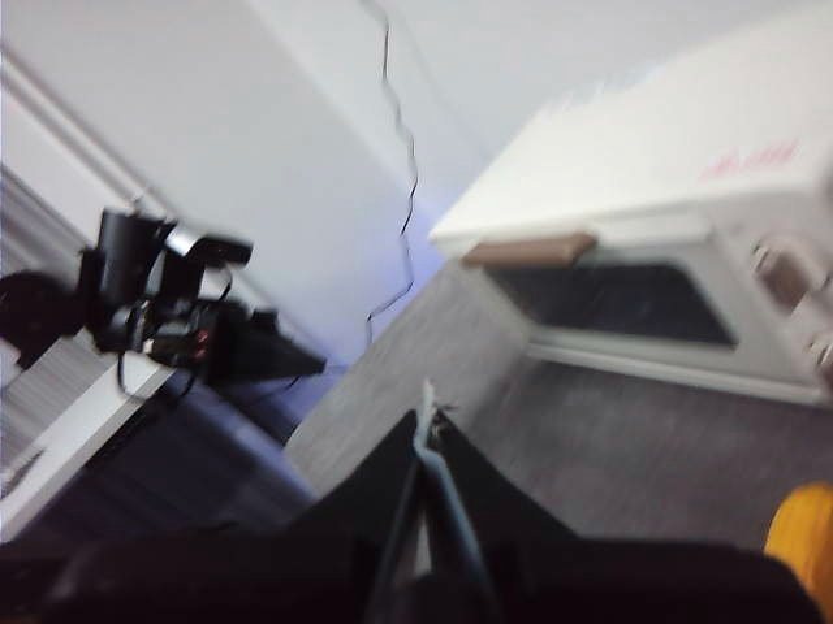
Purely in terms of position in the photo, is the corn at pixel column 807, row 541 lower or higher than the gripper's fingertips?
lower

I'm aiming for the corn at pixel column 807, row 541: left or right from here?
right

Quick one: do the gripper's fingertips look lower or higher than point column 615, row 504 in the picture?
higher

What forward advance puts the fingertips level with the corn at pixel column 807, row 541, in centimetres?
12.9 centimetres

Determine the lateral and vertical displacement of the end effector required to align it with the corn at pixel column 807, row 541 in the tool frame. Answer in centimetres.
20.1 centimetres right and 15.4 centimetres down

